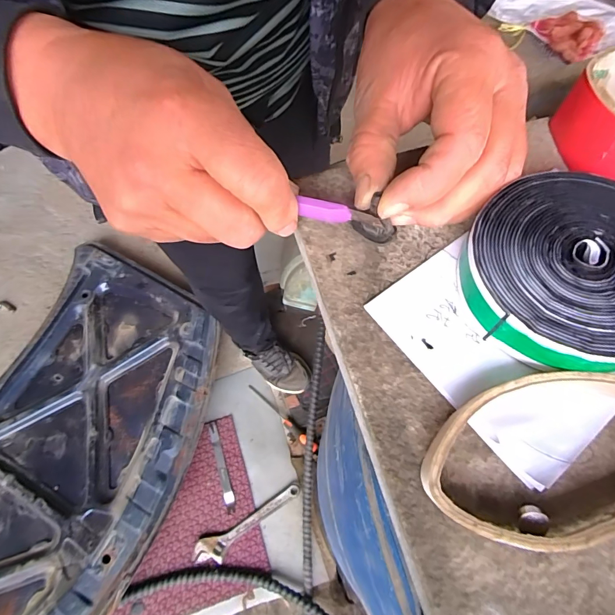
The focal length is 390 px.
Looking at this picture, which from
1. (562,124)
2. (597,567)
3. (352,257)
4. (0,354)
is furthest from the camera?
(0,354)

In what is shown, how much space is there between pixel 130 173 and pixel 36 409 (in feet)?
3.98

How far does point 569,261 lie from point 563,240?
0.01 m

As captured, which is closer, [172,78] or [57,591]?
[172,78]

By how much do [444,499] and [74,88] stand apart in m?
0.24

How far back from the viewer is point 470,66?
0.17 meters

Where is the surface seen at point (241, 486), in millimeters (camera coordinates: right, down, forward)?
(-172, 466, 1009)

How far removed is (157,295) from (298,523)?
0.78 m

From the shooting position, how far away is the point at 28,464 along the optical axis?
1.05 metres

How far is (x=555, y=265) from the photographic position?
6.79 inches

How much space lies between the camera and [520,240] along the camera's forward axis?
18.0 cm

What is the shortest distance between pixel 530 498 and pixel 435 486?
4.3 cm

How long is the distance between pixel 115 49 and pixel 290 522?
1.02 metres

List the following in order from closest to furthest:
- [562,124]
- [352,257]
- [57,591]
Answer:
[352,257], [562,124], [57,591]

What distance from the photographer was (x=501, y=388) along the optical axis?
0.533 feet

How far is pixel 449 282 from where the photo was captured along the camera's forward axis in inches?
7.86

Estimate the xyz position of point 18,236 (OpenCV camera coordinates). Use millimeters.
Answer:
(-1136, -281, 1528)

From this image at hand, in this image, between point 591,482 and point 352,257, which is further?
point 352,257

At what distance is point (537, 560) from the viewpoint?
146mm

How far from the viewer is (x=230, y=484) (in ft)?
3.30

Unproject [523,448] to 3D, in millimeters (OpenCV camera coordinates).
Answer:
(89, 58, 160)

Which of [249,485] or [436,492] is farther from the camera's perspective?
[249,485]

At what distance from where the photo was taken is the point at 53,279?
1.36 meters
